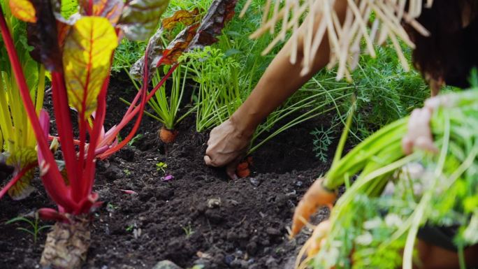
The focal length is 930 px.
### please estimate depth for the chard leaf seen at (87, 61)
Use m.
~1.6 m

### If you measured straight from the orange carrot seen at (312, 205) to the chard leaf seen at (87, 61) with a ruler, what would you get? Use m.
~0.4 m

### Would a 0.05 m slot accommodate the orange carrot seen at (312, 205) widthwise? Return a boolean.
true

